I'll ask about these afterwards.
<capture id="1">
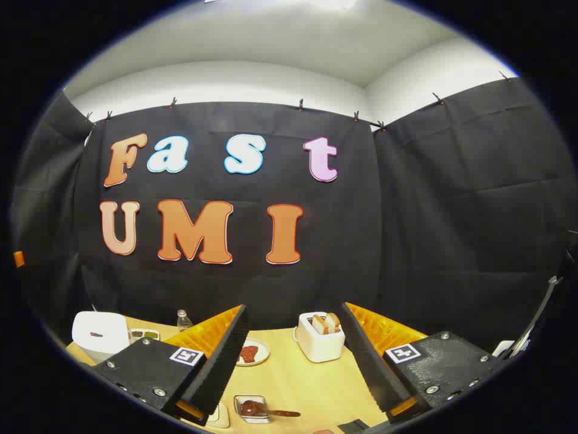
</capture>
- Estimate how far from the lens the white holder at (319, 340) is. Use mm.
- 476 mm or so.
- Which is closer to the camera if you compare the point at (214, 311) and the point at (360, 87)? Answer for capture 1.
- It looks like the point at (214, 311) is nearer.
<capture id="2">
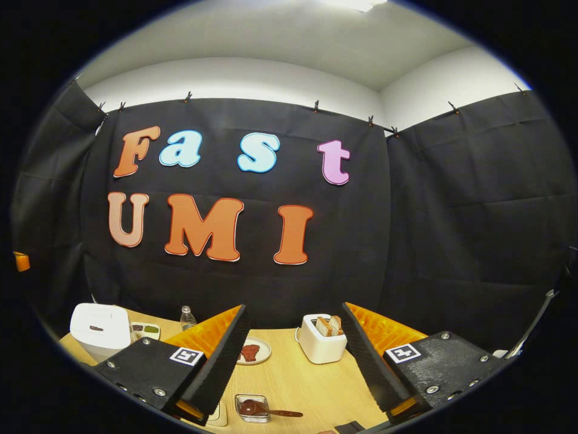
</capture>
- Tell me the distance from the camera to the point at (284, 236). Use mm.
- About 869 mm from the camera.
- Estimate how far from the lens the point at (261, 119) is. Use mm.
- Roughly 884 mm.
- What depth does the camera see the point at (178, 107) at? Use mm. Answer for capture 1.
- I'd say 802 mm.
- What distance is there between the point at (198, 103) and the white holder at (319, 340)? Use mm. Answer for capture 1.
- It's about 1346 mm.
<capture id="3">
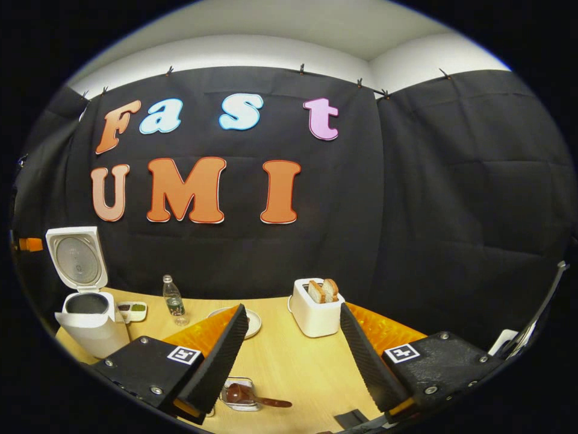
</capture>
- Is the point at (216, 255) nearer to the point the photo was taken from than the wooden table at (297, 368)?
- nope
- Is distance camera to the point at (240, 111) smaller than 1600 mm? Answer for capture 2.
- yep
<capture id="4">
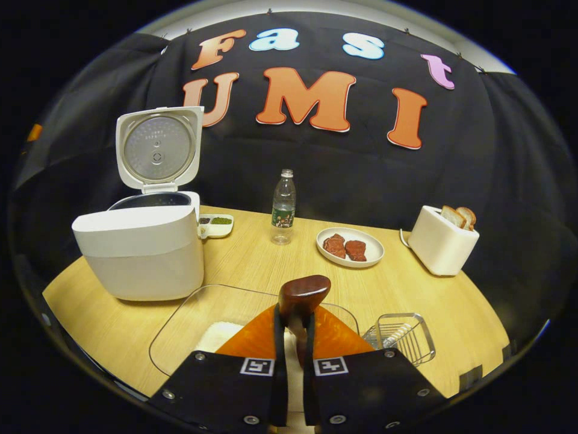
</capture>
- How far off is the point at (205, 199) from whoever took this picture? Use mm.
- I'd estimate 851 mm.
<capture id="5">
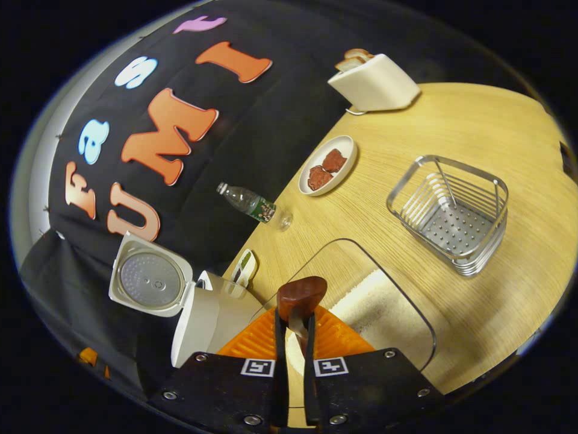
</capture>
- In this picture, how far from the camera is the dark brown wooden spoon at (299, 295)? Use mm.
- Estimated at 102 mm.
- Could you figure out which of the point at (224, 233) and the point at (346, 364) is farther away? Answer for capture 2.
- It's the point at (224, 233).
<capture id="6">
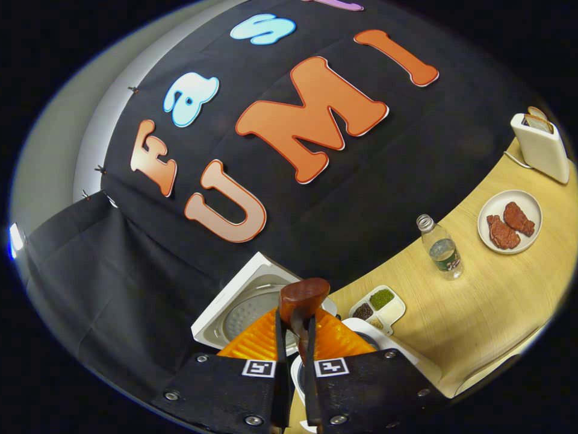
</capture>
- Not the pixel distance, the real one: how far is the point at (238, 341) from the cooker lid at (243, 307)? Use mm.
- Around 211 mm, point to point.
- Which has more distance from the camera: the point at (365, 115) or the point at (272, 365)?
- The point at (365, 115) is more distant.
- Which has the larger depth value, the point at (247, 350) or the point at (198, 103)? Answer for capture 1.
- The point at (198, 103) is farther.
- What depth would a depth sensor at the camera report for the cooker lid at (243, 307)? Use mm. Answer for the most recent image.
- It's 273 mm away.
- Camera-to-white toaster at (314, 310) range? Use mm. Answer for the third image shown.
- 477 mm.
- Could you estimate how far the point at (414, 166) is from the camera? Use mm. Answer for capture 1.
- That's 828 mm.
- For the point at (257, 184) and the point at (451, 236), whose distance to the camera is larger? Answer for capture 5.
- Looks like the point at (257, 184).
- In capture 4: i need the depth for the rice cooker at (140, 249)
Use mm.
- The camera is 206 mm from the rice cooker at (140, 249).
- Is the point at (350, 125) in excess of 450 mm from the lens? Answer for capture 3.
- yep
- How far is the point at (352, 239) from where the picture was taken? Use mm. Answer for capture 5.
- Maybe 322 mm.
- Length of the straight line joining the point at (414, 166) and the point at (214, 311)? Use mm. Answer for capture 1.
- They're about 1296 mm apart.
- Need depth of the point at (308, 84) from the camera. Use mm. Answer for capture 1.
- About 1188 mm from the camera.
